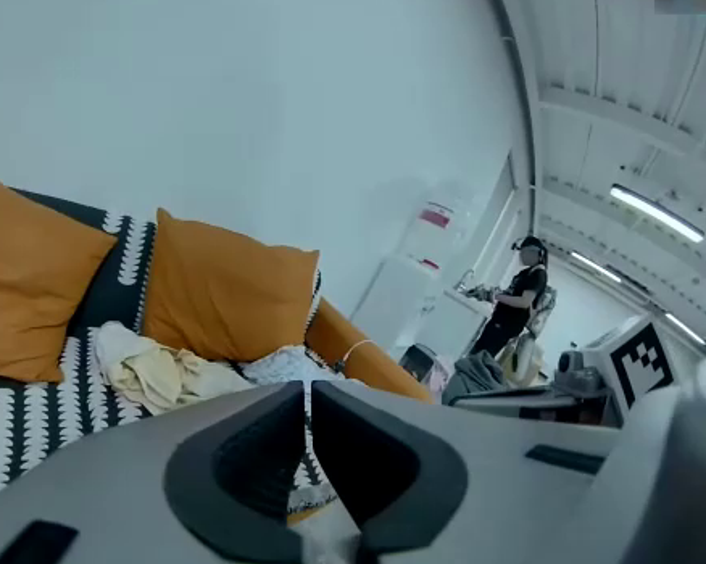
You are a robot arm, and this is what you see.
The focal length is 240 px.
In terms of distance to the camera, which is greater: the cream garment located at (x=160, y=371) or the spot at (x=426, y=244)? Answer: the spot at (x=426, y=244)
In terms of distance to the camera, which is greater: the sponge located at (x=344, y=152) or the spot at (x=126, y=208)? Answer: no sponge in this image
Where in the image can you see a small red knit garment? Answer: not in frame
